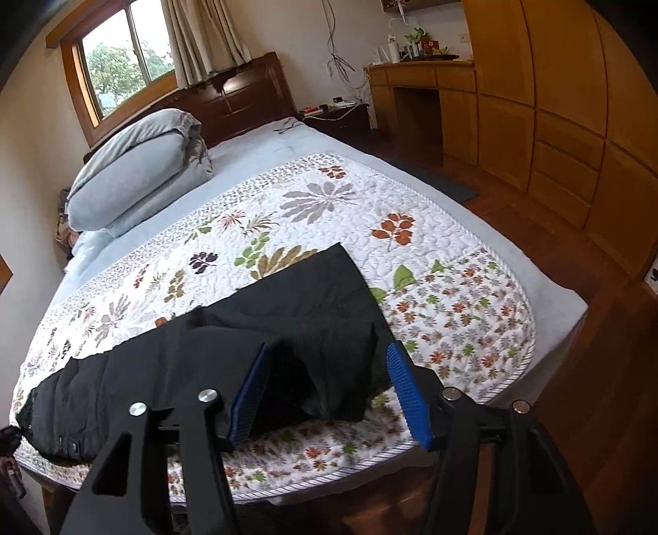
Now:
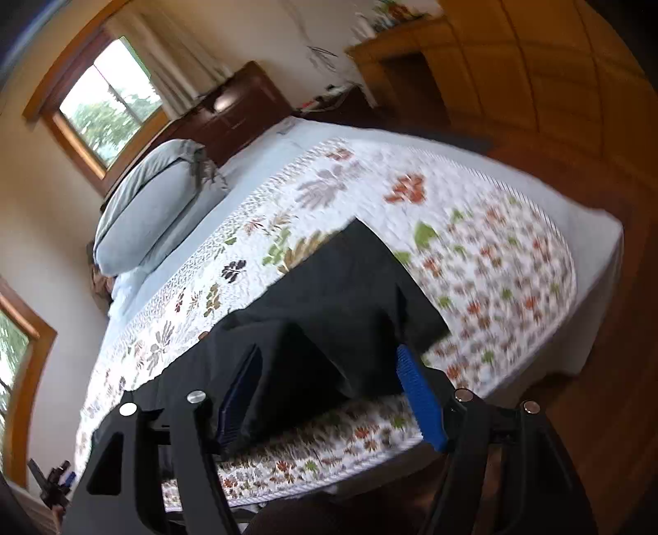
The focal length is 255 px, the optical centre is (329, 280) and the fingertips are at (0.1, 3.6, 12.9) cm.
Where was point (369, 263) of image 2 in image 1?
[346, 293]
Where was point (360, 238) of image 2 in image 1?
[341, 265]
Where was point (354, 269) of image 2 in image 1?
[329, 295]
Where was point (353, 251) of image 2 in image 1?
[331, 277]
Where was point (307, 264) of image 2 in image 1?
[282, 277]
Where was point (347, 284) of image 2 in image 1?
[321, 309]
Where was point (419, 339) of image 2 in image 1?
[382, 376]
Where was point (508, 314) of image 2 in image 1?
[466, 367]
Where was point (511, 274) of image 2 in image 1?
[476, 332]
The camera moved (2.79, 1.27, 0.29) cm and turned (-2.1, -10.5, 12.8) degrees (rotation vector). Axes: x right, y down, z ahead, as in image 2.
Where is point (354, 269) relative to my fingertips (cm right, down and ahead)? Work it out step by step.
Same point in image 1: (329, 295)
Lens distortion: small
Without the rotation = (329, 295) rotated by (2.1, 10.5, -12.8) degrees = (378, 280)
Disparity in x = 378 - 354 = 24 px
Pixels from centre = 378 - 329 = 49 px
Depth = (focal length * move right - pixels from centre * move ahead) / disparity = (255 * 2.79 - 49 * 0.29) / 24 = (711.45 - 14.21) / 24 = 697.24 / 24 = 29.1 cm
Right of the camera = (x - centre x) * depth / focal length = (354 - 329) * 29.1 / 255 = 2.9 cm
Down from the camera = (y - centre y) * depth / focal length = (269 - 280) * 29.1 / 255 = -1.3 cm
From the fingertips = (right, down, depth) - fingertips = (2.9, -1.3, 29.1) - (0.1, 3.6, 12.9) = (2.8, -4.9, 16.2) cm
Between the fingers? no
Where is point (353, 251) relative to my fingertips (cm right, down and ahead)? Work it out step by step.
Same point in image 1: (331, 277)
Lens distortion: small
Without the rotation = (331, 277) rotated by (2.1, 10.5, -12.8) degrees = (376, 262)
Disparity in x = 376 - 353 = 23 px
Pixels from centre = 376 - 329 = 47 px
Depth = (focal length * move right - pixels from centre * move ahead) / disparity = (255 * 2.79 - 47 * 0.29) / 23 = (711.45 - 13.63) / 23 = 697.82 / 23 = 30.3 cm
Right of the camera = (x - centre x) * depth / focal length = (353 - 329) * 30.3 / 255 = 2.9 cm
Down from the camera = (y - centre y) * depth / focal length = (251 - 280) * 30.3 / 255 = -3.4 cm
From the fingertips = (right, down, depth) - fingertips = (2.9, -3.4, 30.3) - (0.1, 3.6, 12.9) = (2.8, -7.0, 17.4) cm
Between the fingers? no
